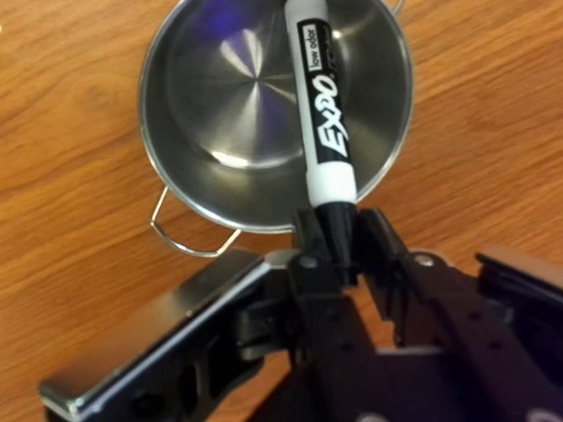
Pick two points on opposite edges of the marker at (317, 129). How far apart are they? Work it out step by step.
Actual size ≈ 1.5 cm
Edge pixels: (301, 132), (344, 126)
Size in pixels = √((344 − 301)² + (132 − 126)²) = 43 px
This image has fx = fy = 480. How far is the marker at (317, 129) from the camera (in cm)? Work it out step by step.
Distance from the camera = focal length × actual size / size in pixels = 480 × 1.5 / 43 = 16.7 cm
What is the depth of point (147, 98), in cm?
17.0
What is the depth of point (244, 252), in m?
0.132
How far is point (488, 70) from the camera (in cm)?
23.0
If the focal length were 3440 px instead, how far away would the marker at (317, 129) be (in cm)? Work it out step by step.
Distance from the camera = focal length × actual size / size in pixels = 3440 × 1.5 / 43 = 120.0 cm
